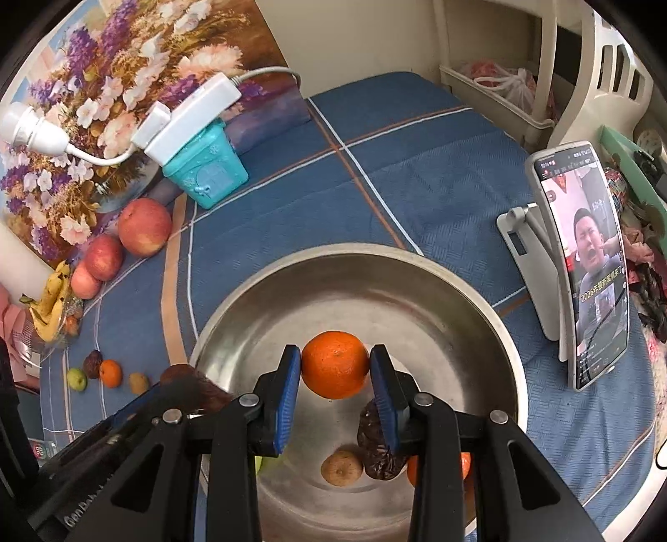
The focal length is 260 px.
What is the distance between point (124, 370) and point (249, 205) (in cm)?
25.8

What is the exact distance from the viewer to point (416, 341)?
0.164 meters

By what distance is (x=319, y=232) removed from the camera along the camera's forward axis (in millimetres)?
214

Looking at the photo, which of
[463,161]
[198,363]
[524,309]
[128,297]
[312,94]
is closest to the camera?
[524,309]

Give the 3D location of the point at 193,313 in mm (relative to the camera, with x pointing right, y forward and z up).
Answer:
(-132, 218, -26)

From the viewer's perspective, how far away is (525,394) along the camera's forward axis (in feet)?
0.343

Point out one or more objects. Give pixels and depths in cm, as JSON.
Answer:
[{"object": "stand", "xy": [533, 278], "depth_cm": 15.1}, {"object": "small brown fruit", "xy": [342, 467], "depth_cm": 12.8}, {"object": "dark wrinkled fruit", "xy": [377, 450], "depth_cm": 12.2}, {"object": "steel bowl", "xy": [354, 259], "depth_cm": 16.9}, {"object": "tangerine", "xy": [336, 363], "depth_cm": 11.9}]

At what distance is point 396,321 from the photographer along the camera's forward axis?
0.172m

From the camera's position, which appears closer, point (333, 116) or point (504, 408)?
point (504, 408)

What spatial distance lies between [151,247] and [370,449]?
0.319 meters

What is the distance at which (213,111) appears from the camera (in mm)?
192

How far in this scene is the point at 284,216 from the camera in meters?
0.231

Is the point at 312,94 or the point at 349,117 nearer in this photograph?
the point at 349,117

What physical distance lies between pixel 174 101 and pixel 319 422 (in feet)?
1.254

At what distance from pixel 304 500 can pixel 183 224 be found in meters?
0.329

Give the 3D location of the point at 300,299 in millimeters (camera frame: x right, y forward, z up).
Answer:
(-23, 190, -10)

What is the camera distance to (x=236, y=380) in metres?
0.185

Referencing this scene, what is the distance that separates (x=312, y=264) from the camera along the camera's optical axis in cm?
17.7
